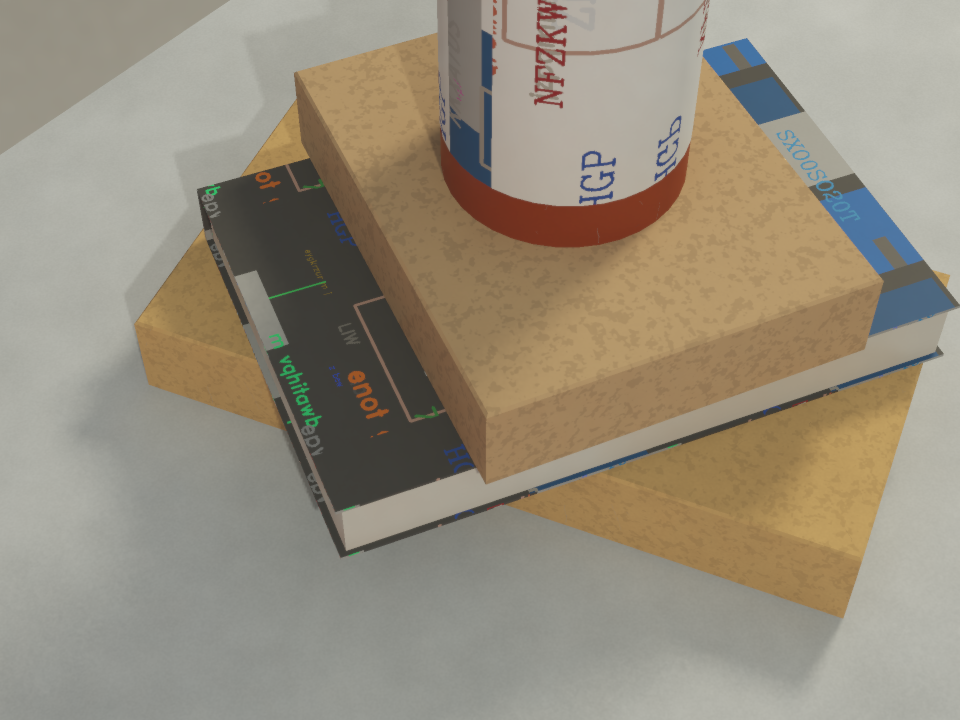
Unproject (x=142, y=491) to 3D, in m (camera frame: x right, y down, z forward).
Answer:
(-0.096, 0.038, 0.471)

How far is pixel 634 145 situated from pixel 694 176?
0.044 meters

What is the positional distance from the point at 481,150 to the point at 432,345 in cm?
5.0

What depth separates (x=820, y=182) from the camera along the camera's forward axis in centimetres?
48.0

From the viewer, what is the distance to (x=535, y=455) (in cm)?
40.9

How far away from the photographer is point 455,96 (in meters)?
0.406

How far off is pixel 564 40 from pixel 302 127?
0.130m

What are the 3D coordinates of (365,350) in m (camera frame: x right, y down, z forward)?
(-0.030, -0.003, 0.439)

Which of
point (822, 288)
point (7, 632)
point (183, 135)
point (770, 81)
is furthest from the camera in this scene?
point (183, 135)

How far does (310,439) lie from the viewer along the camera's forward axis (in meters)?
0.420

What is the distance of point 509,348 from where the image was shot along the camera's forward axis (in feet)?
1.319

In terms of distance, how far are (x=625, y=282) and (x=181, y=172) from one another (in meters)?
0.200

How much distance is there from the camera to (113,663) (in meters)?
0.436

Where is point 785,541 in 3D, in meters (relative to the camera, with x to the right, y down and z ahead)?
(0.079, 0.047, 0.429)

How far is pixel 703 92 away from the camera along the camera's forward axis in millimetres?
462

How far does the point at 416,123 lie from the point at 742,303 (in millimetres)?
106

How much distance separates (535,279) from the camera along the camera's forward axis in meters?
0.417

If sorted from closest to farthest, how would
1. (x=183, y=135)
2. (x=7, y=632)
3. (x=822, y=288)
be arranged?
(x=822, y=288) → (x=7, y=632) → (x=183, y=135)

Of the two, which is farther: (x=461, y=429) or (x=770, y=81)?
(x=770, y=81)

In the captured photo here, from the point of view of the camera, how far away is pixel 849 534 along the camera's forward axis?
427 mm

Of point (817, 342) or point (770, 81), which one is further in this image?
point (770, 81)

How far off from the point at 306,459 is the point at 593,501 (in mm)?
79

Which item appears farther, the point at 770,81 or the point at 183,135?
the point at 183,135
